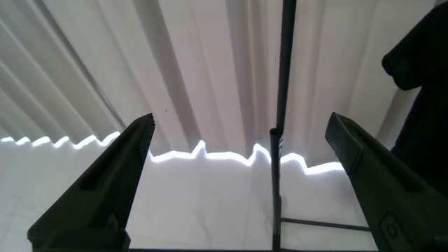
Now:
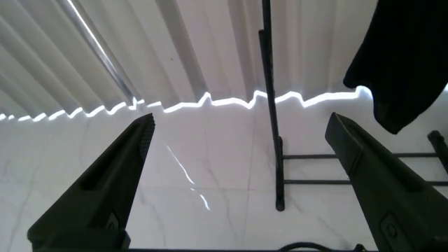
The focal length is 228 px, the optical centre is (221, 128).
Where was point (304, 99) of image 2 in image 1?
[308, 165]
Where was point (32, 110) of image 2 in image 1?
[15, 133]
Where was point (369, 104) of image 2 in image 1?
hidden
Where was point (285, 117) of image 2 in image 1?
[286, 178]
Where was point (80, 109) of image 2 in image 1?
[67, 138]
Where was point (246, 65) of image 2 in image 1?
[248, 124]
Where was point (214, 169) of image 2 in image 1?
[203, 234]
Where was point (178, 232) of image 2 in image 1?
out of view
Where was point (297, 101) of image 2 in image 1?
[298, 165]
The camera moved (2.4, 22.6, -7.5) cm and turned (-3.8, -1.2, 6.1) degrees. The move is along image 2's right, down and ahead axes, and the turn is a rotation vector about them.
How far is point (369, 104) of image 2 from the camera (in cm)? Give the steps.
Same point in image 1: hidden, so can't triangulate
Depth by eye ~ 121.5 cm
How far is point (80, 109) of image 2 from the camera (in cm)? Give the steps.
Same point in image 1: (67, 138)
Lens distortion: small
Corrected for the turn = (67, 138) rotated by (3.8, 1.2, -6.1) degrees = (75, 139)
Disparity in y = 139 - 109 = 30 px
Pixels from centre = 139 - 128 = 11 px
Depth = (focal length * move down - pixels from centre * move ahead) / disparity = (228 * 22.6 - 11 * (-7.5)) / 30 = (5152.8 - (-82.5)) / 30 = 5235.3 / 30 = 174.5 cm
